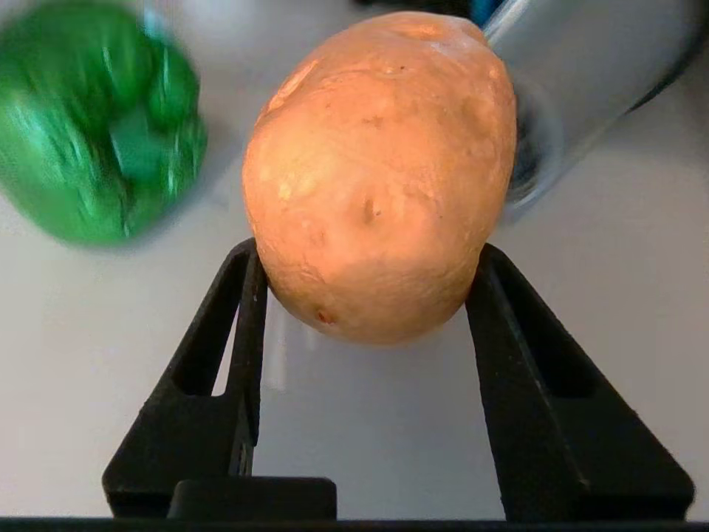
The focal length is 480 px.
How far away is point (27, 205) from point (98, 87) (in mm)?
49

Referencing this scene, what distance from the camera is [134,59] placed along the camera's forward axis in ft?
0.526

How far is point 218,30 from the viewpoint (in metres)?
0.271

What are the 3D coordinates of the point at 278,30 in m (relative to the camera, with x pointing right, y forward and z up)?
(-0.044, 0.271, 0.136)

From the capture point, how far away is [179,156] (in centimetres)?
18.8

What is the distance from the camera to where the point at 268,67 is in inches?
9.66

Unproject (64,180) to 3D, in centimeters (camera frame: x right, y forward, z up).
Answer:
(-9.5, 14.8, 2.8)

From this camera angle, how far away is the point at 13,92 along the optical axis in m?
0.136

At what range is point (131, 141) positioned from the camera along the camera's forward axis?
0.165 metres

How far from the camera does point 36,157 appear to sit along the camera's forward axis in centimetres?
14.2

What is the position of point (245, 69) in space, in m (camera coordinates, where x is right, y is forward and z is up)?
(-0.057, 0.243, 0.102)

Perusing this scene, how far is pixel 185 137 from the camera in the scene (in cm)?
19.0

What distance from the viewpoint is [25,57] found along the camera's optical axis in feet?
0.463
